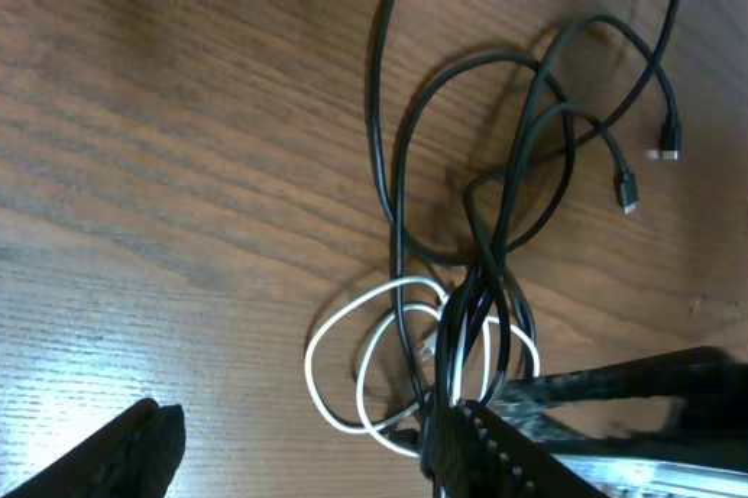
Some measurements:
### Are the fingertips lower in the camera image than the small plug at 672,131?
Yes.

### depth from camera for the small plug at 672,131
From the lens, the small plug at 672,131 is about 302mm away.

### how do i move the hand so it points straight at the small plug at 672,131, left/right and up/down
In the wrist camera view, aligning the jaws with the small plug at 672,131 takes a move of 236mm right and 15mm up.

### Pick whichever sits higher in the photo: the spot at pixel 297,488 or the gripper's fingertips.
In the photo, the gripper's fingertips appear higher than the spot at pixel 297,488.

